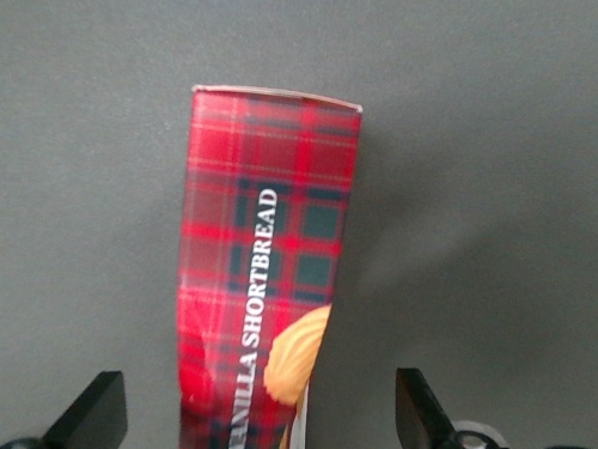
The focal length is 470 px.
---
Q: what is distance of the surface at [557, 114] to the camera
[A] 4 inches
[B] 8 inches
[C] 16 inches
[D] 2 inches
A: B
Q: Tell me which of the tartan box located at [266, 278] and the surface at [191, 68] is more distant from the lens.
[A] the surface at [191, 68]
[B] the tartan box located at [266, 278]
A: A
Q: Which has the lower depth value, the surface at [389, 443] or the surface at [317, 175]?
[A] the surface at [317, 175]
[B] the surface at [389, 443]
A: A
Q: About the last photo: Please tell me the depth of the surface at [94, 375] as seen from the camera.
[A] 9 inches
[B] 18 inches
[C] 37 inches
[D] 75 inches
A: A
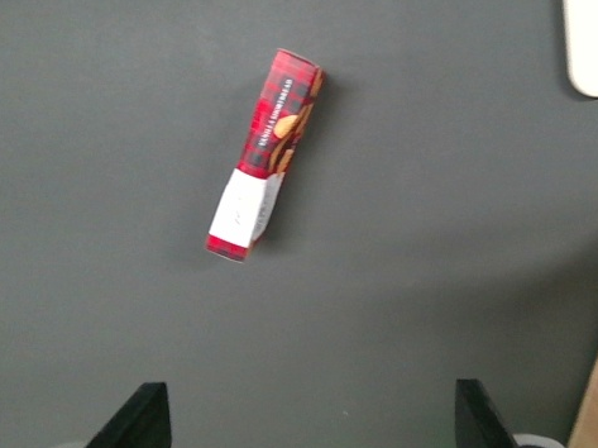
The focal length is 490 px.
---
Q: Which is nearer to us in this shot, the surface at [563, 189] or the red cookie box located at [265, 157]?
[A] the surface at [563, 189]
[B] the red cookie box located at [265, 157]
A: B
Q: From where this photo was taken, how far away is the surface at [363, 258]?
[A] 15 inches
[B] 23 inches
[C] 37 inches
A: B
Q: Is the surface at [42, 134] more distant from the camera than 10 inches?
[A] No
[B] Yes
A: B
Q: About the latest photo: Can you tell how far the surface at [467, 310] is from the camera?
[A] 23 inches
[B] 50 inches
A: A
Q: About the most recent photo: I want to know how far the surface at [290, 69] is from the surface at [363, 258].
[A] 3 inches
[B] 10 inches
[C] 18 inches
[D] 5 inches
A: B
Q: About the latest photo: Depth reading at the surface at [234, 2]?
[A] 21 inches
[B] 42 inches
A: A
